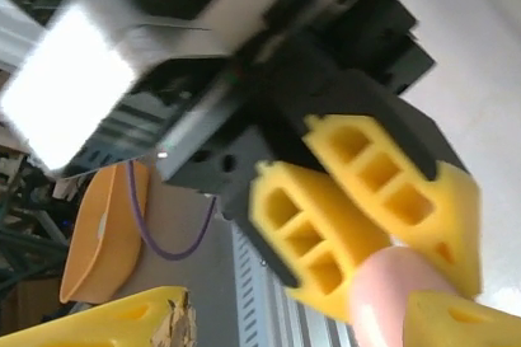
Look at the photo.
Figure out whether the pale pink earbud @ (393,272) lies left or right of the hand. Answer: Right.
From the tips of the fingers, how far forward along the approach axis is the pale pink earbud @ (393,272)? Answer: Approximately 2.6 centimeters.
